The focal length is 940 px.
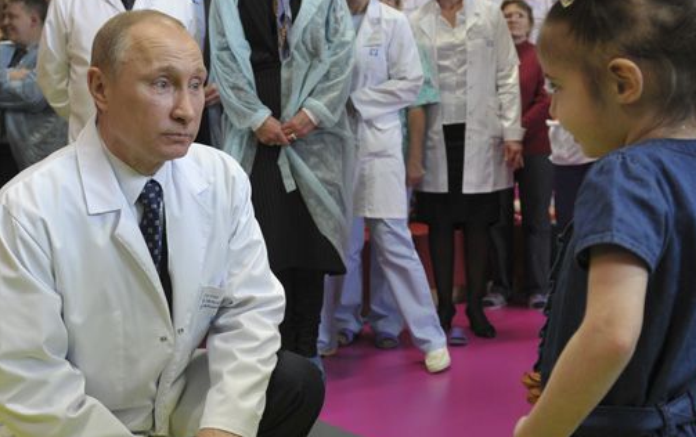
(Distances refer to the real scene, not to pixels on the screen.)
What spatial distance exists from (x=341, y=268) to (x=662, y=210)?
2.19m

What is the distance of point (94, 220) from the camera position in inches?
65.8

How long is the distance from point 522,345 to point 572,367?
3079mm

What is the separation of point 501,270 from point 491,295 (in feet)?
0.49

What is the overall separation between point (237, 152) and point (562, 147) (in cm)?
170

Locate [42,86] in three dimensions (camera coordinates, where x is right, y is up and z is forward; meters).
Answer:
(-1.11, 0.48, 3.33)

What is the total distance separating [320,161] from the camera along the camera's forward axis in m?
3.37

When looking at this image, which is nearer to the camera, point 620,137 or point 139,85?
point 620,137

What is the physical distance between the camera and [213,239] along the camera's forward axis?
1.84 metres

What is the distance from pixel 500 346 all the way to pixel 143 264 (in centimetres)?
270

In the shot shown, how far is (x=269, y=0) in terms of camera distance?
333 centimetres

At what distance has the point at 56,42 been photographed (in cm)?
324

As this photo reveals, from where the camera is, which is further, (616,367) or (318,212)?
(318,212)

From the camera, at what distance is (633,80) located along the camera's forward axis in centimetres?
119

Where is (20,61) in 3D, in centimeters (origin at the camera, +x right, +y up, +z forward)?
(-160, 77, 448)

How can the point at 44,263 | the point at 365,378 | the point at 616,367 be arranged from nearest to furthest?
the point at 616,367, the point at 44,263, the point at 365,378

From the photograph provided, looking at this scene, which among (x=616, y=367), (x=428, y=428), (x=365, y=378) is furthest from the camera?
(x=365, y=378)

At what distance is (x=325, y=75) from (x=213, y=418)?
192 centimetres

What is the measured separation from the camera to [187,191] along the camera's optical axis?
71.9 inches

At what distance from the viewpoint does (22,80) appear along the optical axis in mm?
4261

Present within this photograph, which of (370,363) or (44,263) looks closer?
(44,263)

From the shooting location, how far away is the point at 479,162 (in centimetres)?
433

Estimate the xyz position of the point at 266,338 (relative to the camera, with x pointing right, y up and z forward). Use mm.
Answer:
(-157, -231, 1799)
